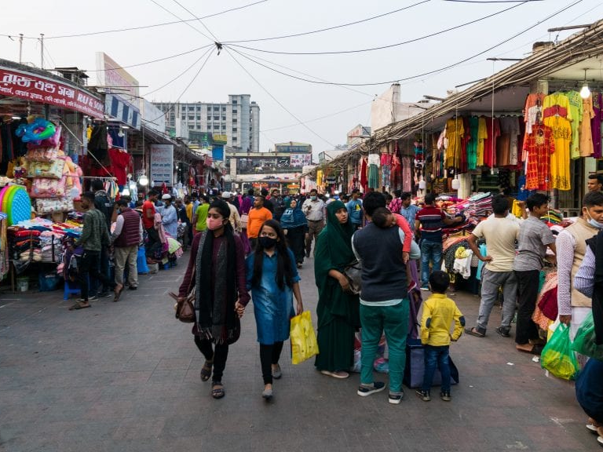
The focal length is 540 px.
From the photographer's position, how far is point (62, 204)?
11.2m

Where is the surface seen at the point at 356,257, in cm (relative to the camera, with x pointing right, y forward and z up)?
(49, 475, -28)

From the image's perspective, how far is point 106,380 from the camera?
503 centimetres

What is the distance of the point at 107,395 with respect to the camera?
467cm

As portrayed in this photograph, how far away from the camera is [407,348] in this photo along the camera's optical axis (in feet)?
15.5

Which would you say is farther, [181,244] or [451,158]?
[181,244]

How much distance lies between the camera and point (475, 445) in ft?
11.9

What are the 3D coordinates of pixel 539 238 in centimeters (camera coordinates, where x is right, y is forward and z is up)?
(263, 584, -14)

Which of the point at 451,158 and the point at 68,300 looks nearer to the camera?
the point at 68,300

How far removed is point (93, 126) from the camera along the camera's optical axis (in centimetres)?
1381

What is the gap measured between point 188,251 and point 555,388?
44.0 ft

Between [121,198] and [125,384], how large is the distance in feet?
17.6

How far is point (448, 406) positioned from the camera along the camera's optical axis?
4.36m

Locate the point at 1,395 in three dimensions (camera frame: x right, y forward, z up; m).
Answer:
(-2.55, 4.73, -1.44)

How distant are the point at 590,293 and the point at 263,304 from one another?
2526 millimetres

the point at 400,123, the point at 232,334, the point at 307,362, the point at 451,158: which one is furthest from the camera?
the point at 400,123

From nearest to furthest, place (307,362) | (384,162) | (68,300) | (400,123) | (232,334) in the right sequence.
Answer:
(232,334)
(307,362)
(68,300)
(400,123)
(384,162)

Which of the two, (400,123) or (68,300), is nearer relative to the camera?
(68,300)

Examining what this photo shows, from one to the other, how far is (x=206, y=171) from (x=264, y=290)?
1207 inches

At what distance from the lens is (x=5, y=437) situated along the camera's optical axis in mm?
3897

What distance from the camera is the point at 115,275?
9.39m

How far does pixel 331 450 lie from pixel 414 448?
562 mm

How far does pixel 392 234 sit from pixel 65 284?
6.66 meters
